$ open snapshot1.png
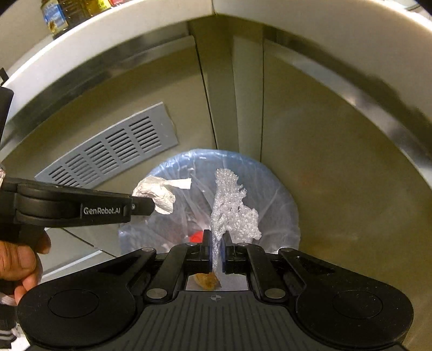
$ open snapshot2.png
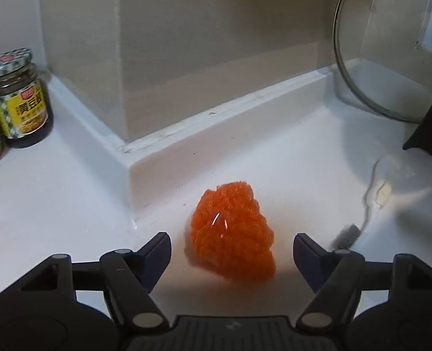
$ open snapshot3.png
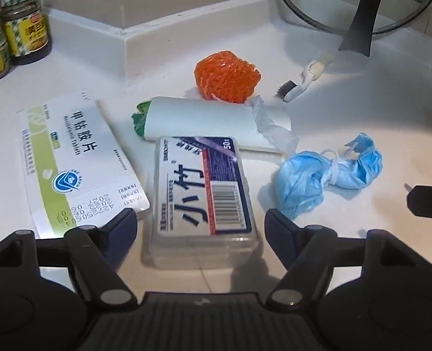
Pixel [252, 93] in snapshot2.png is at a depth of 26.8 centimetres.
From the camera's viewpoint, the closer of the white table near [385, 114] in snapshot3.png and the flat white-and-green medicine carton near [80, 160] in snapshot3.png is the flat white-and-green medicine carton.
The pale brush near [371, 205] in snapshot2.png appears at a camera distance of 24.5 centimetres.
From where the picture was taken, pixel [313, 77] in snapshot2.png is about 33.3 centimetres away.
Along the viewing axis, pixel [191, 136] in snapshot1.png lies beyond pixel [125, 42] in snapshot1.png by 15.6 centimetres.
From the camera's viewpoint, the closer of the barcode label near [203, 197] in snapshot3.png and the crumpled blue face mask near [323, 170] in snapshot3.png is the barcode label.
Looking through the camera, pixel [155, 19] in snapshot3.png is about 27.9 centimetres away.
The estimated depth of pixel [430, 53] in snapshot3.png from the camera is 42.7 centimetres.
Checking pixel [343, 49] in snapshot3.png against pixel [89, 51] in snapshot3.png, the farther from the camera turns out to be pixel [343, 49] in snapshot3.png.
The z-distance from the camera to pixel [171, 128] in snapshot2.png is 21.3 centimetres.
